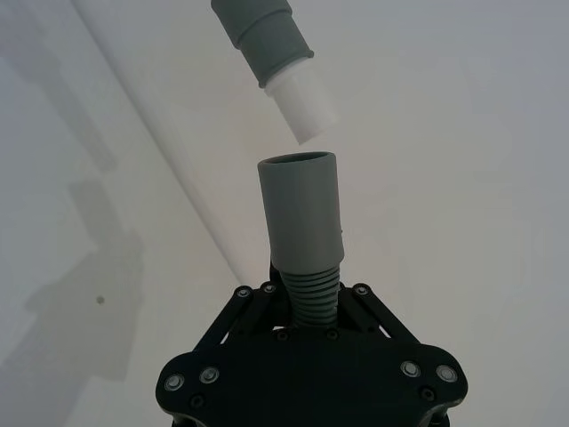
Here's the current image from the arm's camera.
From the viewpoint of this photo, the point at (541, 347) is 37cm away.
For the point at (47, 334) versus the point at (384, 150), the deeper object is the point at (384, 150).
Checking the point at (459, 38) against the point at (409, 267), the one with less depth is the point at (459, 38).
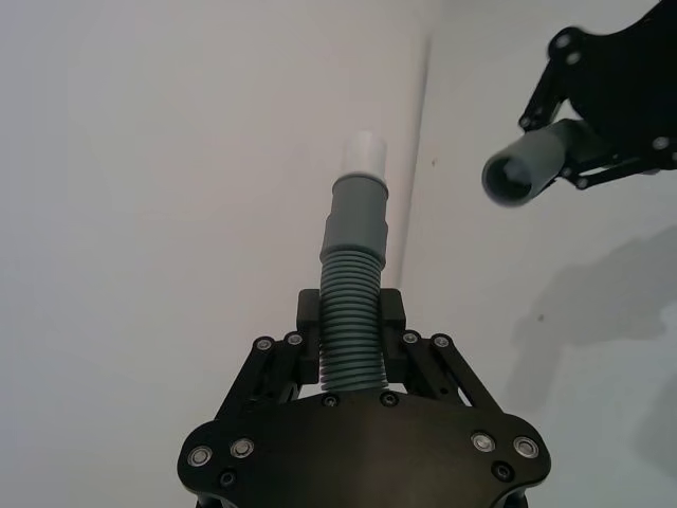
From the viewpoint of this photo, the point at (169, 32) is 39cm away.
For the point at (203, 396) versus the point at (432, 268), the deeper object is the point at (432, 268).
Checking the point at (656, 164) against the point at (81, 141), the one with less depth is the point at (656, 164).
